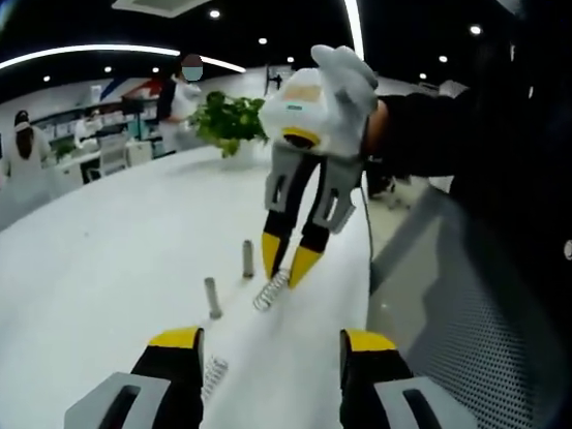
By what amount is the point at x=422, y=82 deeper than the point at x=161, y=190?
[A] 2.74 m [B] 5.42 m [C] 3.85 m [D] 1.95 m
[A]
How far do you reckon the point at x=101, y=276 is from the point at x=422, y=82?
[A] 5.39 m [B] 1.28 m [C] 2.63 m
[A]
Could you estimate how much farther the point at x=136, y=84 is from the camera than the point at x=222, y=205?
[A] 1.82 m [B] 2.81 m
[B]
